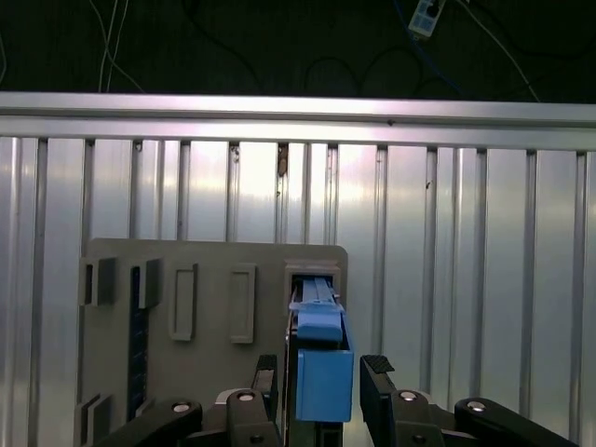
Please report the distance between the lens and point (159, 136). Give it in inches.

11.9 inches.

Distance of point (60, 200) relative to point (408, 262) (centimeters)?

29.0 centimeters.

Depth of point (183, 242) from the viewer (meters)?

0.293 meters.

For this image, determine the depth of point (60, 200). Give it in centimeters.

30.2 centimeters.

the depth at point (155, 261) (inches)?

11.1 inches.

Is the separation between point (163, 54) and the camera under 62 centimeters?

No.

